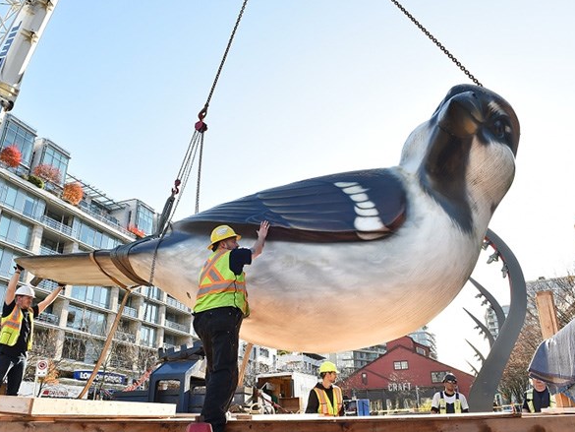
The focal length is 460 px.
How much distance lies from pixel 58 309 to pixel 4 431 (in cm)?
3830

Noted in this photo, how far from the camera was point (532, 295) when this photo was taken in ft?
79.9

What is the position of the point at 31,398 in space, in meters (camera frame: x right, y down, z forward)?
(-1.67, 1.19, 3.02)

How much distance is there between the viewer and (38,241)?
3719cm

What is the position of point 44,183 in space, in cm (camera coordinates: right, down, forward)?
(-2118, -282, 4053)

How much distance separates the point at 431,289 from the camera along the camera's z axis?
296 cm

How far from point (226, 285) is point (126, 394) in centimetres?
973

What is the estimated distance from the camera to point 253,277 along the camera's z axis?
3.04 metres

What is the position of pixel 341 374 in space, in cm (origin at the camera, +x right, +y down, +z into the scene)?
(929, 2719, 7932)

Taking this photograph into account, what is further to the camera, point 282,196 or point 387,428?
point 282,196

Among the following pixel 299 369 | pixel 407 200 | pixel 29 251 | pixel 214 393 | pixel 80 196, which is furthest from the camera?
pixel 299 369

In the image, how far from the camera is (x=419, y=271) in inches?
114

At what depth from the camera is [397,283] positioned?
286 centimetres

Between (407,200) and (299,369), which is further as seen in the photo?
(299,369)

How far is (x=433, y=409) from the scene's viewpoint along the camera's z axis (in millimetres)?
7156

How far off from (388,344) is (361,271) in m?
66.0

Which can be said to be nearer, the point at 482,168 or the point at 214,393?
the point at 214,393

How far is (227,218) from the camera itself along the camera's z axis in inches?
128

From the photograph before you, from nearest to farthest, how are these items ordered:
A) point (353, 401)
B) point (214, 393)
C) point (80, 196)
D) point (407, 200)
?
point (214, 393) → point (407, 200) → point (353, 401) → point (80, 196)

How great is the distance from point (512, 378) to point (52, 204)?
135 ft

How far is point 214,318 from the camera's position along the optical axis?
9.16ft

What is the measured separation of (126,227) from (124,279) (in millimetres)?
50360

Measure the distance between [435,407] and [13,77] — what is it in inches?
435
